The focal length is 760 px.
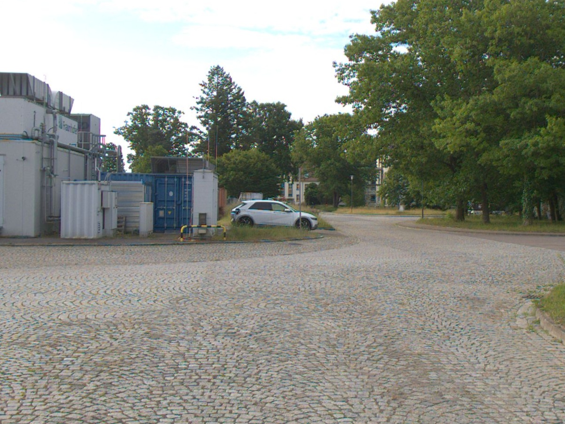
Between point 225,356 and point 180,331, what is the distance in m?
1.55

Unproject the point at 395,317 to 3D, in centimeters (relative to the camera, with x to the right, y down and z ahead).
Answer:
(166, 147, 1110)

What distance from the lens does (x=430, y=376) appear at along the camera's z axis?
287 inches

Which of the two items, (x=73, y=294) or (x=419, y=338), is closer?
(x=419, y=338)

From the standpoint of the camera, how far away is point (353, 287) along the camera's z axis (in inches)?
583

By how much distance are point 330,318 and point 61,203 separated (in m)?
20.0

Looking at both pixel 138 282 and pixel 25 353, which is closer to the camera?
pixel 25 353

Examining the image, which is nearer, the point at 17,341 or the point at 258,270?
the point at 17,341

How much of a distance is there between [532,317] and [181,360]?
249 inches

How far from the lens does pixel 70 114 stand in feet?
126

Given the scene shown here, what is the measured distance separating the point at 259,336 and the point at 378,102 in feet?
138

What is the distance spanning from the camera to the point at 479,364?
8.01m

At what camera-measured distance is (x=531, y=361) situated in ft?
27.0

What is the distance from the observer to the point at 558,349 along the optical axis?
893 cm

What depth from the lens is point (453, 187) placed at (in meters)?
49.1

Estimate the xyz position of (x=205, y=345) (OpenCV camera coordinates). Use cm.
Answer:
(-84, 140, 843)

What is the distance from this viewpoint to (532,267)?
65.2 feet

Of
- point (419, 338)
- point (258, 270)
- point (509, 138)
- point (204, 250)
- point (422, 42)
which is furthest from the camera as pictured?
point (422, 42)

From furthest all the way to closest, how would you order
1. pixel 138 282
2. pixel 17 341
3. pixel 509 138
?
1. pixel 509 138
2. pixel 138 282
3. pixel 17 341

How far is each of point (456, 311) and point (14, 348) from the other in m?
6.81

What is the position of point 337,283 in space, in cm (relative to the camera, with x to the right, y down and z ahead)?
(112, 139, 1542)

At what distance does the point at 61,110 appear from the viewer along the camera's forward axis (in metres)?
34.9

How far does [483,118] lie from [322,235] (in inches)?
458
